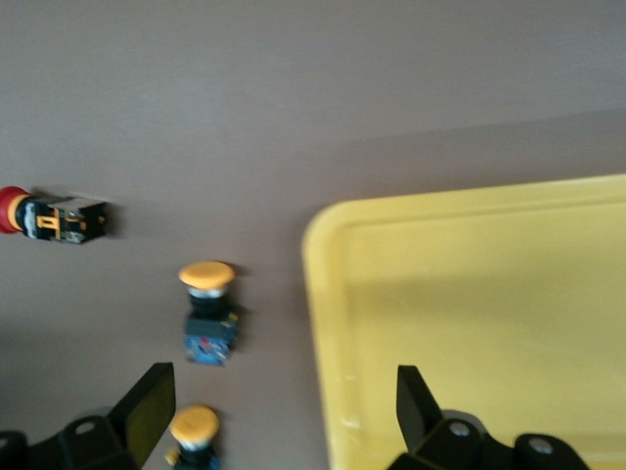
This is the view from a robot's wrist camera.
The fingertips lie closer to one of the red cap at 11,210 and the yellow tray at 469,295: the yellow tray.
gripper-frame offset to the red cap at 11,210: Left by 8.5 inches / up by 2.6 inches / forward by 5.0 inches.
